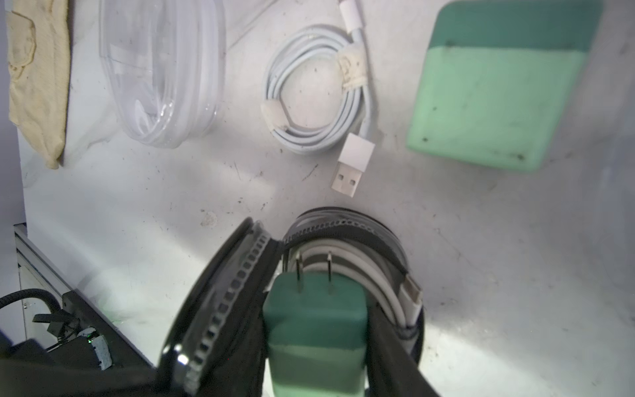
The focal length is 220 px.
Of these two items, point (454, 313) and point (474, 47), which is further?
point (454, 313)

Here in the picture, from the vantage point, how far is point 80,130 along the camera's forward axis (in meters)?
0.243

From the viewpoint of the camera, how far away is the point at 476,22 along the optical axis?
6.8 cm

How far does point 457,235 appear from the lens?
0.100 metres

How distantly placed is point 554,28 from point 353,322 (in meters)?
0.101

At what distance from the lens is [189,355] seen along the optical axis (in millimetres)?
55

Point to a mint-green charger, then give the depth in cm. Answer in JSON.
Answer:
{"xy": [314, 309], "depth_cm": 8.2}

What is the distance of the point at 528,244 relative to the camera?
0.090m

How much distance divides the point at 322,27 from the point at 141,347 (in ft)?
1.080

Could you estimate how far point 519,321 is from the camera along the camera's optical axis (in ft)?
0.310

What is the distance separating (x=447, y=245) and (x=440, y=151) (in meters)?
0.048

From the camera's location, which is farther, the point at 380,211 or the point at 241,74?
the point at 241,74

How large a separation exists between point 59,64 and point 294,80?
285mm

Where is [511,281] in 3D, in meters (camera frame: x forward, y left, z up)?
(0.094, -0.084, -0.035)

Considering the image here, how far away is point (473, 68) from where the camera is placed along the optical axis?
2.73 inches

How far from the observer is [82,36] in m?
0.218

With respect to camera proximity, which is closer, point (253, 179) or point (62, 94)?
point (253, 179)

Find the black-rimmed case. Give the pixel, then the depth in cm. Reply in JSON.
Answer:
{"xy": [347, 229], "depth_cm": 10.0}

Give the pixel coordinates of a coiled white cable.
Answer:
(344,265)

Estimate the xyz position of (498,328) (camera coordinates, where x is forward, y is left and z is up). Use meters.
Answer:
(0.098, -0.082, -0.055)
